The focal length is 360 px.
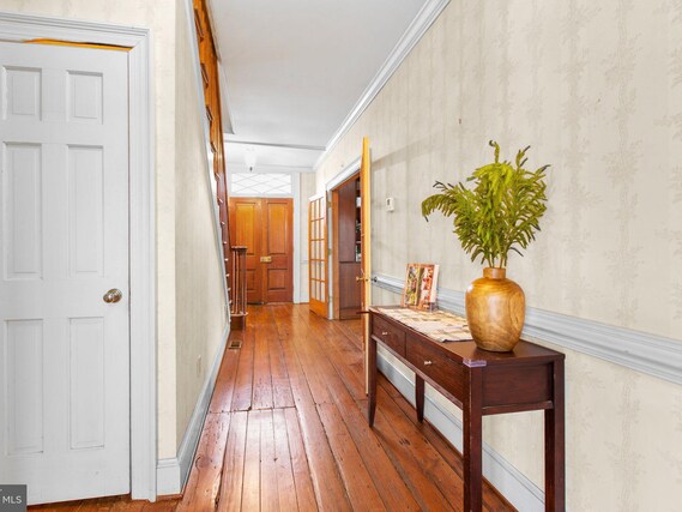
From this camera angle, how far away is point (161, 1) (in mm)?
1586

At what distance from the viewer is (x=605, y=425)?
121 centimetres

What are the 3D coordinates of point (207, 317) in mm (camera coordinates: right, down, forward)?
(-1031, 472, 2705)

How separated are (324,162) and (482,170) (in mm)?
4829

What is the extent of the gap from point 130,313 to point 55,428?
0.58 metres

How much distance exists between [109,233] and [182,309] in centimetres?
50

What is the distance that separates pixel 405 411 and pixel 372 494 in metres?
0.90

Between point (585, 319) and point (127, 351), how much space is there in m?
1.85

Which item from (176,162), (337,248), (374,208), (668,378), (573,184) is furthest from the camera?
(337,248)

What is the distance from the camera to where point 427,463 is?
1.87 m

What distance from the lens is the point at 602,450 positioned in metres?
1.22

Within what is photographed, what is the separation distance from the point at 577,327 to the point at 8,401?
2277mm

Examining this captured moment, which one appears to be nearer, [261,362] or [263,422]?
[263,422]

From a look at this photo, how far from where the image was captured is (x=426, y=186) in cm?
240

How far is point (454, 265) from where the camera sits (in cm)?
207

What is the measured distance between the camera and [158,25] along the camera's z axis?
62.4 inches

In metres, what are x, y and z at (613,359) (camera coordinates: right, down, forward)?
(0.87, 0.33, 1.18)

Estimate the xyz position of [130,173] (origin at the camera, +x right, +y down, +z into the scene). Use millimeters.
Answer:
(-941, -368, 1544)

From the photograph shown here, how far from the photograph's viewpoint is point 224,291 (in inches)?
157

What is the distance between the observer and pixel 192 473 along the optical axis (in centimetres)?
176

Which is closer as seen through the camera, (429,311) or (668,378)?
(668,378)

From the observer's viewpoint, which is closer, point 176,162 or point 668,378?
point 668,378

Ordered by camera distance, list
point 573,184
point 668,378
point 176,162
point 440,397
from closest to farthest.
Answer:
point 668,378, point 573,184, point 176,162, point 440,397
